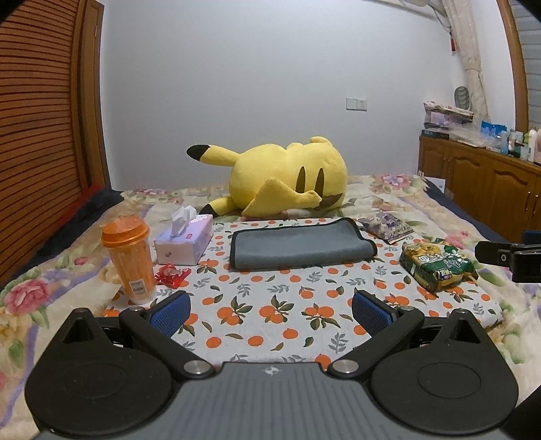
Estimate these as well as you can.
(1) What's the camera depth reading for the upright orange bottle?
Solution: Approximately 344mm.
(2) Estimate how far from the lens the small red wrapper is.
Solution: 441mm from the camera.
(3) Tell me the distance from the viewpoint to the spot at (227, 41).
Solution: Around 1395mm.
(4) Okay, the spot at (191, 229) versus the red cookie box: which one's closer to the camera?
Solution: I don't see any red cookie box in this image.
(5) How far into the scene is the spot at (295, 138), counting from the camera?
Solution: Looks like 1740mm.
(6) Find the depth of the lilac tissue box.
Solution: The depth is 480mm.
